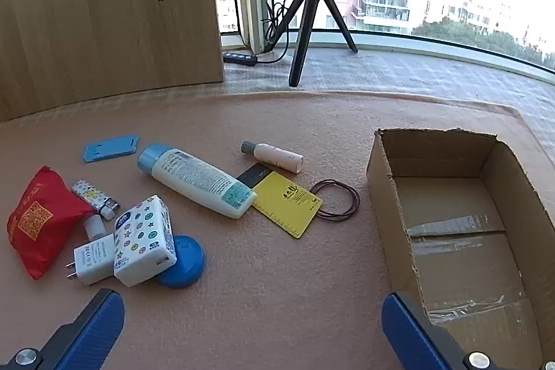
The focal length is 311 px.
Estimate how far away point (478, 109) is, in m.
0.401
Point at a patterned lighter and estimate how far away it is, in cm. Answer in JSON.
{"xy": [94, 198], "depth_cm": 32.3}
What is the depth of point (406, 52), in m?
0.532
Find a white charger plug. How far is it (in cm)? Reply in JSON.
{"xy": [94, 256], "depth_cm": 26.2}
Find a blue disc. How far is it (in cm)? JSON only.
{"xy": [185, 261], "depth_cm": 26.3}
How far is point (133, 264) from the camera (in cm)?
23.6
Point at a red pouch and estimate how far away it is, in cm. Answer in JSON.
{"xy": [41, 221], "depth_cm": 26.5}
